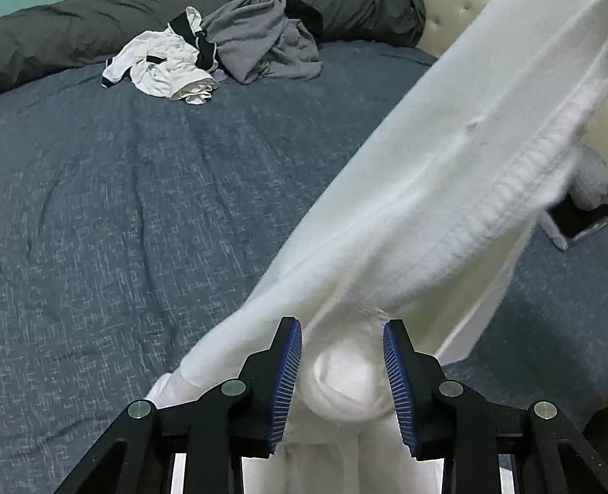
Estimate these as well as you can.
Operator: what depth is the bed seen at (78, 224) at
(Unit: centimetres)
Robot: 32.3 cm
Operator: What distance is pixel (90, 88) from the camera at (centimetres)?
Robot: 52.1 cm
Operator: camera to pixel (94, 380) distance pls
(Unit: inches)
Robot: 9.0 in
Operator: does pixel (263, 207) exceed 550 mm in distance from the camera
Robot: no
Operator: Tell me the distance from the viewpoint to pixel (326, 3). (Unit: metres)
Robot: 0.753 m
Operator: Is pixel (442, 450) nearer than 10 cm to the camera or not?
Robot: yes
